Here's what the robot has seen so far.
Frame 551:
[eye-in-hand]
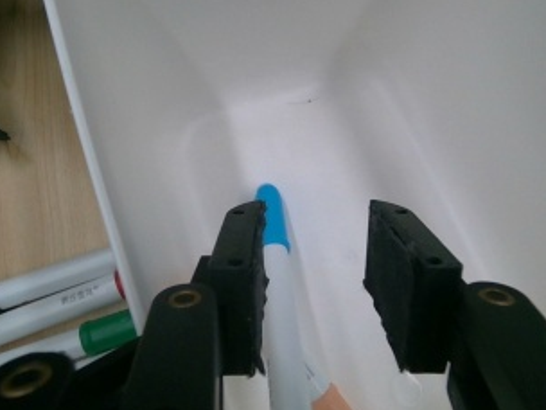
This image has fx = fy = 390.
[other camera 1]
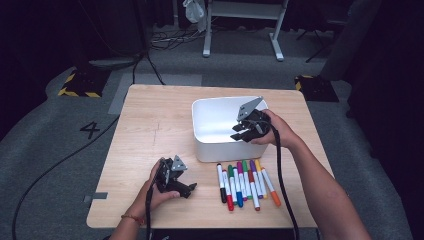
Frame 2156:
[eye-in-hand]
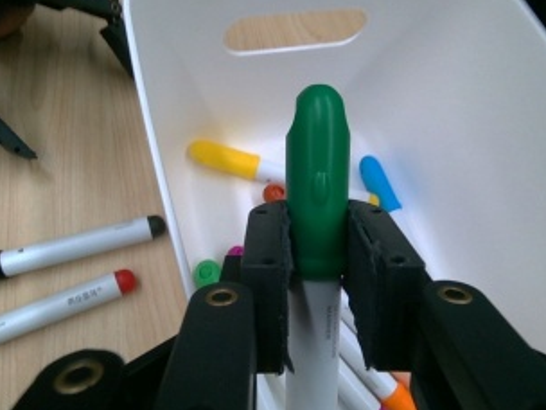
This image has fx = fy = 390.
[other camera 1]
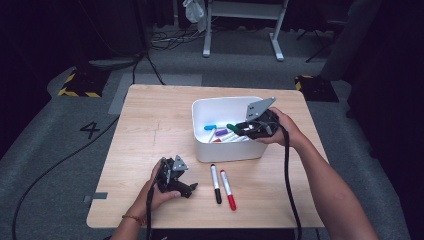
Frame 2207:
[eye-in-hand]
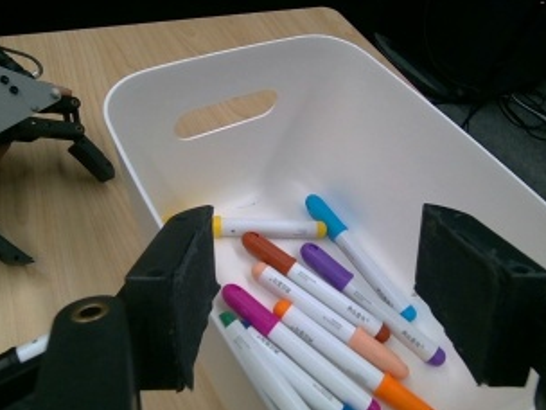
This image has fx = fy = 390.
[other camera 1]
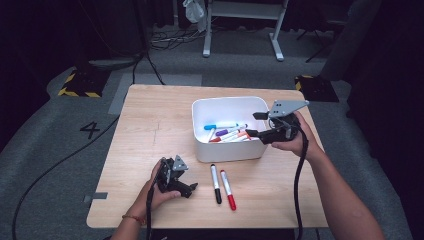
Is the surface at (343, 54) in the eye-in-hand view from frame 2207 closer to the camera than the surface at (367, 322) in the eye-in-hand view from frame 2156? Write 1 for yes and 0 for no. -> 0
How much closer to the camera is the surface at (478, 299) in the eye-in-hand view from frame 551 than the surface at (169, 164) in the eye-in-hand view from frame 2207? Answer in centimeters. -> 21.6 cm
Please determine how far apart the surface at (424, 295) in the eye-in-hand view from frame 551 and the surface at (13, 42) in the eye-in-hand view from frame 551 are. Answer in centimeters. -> ~29.1 cm
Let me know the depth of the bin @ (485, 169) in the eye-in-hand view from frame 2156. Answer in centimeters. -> ~22.2 cm
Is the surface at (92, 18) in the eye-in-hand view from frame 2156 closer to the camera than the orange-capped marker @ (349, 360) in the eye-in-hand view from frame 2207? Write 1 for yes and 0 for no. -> 0
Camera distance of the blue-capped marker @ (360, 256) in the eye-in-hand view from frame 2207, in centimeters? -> ~32.2 cm
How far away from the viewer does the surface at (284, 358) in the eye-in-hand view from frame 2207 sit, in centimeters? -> ~26.0 cm
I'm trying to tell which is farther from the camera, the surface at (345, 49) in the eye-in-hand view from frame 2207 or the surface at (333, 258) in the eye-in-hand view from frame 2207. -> the surface at (333, 258) in the eye-in-hand view from frame 2207
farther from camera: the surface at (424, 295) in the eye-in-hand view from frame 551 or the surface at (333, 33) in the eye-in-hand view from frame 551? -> the surface at (333, 33) in the eye-in-hand view from frame 551
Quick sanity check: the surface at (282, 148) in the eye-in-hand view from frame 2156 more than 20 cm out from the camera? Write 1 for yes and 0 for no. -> 1
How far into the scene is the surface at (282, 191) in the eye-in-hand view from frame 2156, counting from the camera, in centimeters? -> ~26.6 cm
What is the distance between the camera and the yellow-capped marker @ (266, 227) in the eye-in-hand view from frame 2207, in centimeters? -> ~32.6 cm
